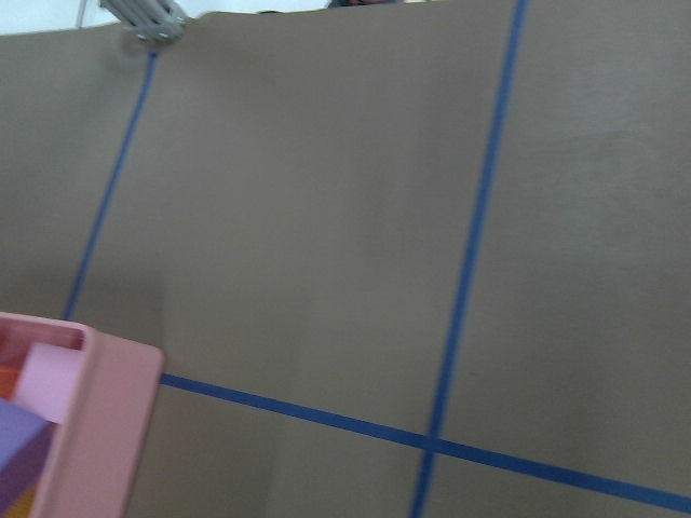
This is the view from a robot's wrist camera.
range to the spot at (377, 357): 40.3 cm.
measured depth of the spot at (614, 99): 40.2 cm.
measured depth of the spot at (446, 95): 44.8 cm.
measured distance the spot at (614, 99) to the spot at (617, 362): 20.9 cm.
